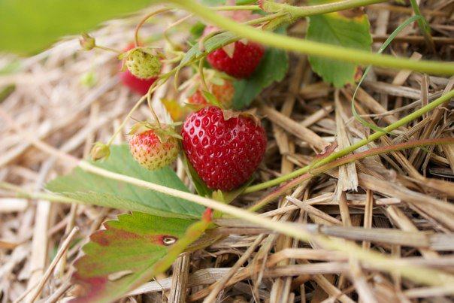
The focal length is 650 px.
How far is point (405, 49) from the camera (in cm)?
28.5
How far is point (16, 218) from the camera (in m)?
0.319
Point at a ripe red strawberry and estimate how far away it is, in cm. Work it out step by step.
Location: (223, 146)
Endpoints: (186, 118), (253, 171)
Size in pixels = √((253 − 186)² + (171 − 118)²) = 85 px
Physical size ≈ 3.2 cm
Distance from the camera = focal length × physical size ÷ size in pixels = 650 × 3.2 ÷ 85 = 24.5 cm
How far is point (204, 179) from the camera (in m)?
0.256
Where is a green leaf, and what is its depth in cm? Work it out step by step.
Location: (126, 192)
Endpoints: (51, 181), (203, 207)
Size in pixels = √((203 − 51)² + (207 − 181)²) = 154 px
Physical size ≈ 6.3 cm
Distance from the camera = focal length × physical size ÷ size in pixels = 650 × 6.3 ÷ 154 = 26.6 cm
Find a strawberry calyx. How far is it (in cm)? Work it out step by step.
Location: (156, 129)
Endpoints: (131, 128), (180, 135)
Size in pixels = √((180 − 131)² + (135 − 128)²) = 49 px
Physical size ≈ 1.9 cm
Distance from the camera = focal length × physical size ÷ size in pixels = 650 × 1.9 ÷ 49 = 25.2 cm
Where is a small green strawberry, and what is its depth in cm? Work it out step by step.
Location: (154, 145)
Endpoints: (129, 134), (177, 153)
Size in pixels = √((177 − 129)² + (153 − 134)²) = 52 px
Physical size ≈ 2.0 cm
Distance from the camera = focal length × physical size ÷ size in pixels = 650 × 2.0 ÷ 52 = 25.0 cm
